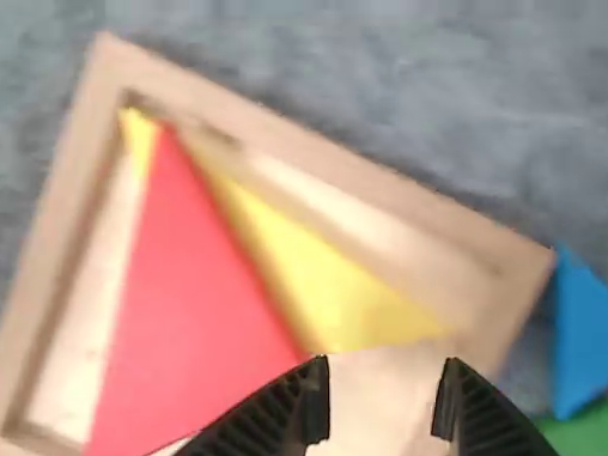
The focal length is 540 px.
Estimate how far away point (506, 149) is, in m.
0.141
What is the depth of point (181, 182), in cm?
13.6
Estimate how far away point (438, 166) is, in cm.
14.2
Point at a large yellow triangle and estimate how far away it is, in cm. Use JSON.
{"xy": [336, 305], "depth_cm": 14.2}
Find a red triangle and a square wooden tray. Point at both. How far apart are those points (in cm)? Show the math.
Red triangle: at (200, 338), depth ≈ 14.2 cm
Square wooden tray: at (461, 263), depth ≈ 13.9 cm
Difference in the image plane ≈ 7.0 cm
Depth difference = 14.2 - 13.9 = 0.3 cm
Distance = √(difference in the image plane² + depth difference²) = √(7.0² + 0.3²) = 7.0 cm
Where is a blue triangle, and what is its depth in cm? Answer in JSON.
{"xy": [602, 335], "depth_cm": 14.0}
